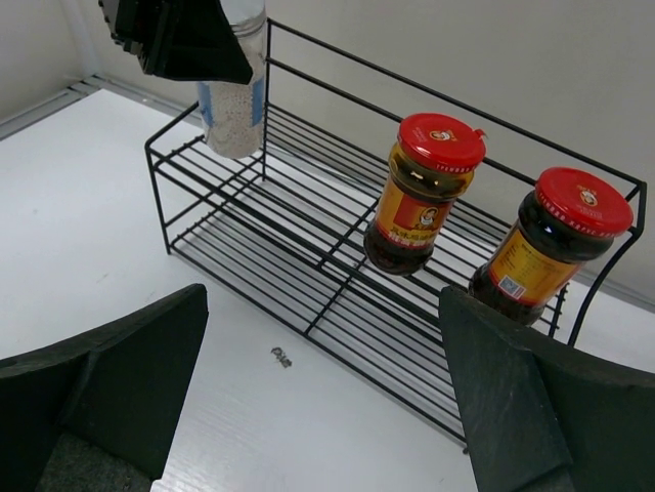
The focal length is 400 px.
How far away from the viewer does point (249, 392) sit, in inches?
Close to 16.7in.
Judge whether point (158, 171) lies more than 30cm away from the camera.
Yes
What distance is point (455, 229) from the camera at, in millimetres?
About 643mm.
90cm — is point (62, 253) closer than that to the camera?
Yes
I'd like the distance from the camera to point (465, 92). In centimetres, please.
About 53.8cm from the camera.
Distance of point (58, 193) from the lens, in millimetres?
559mm, roughly.
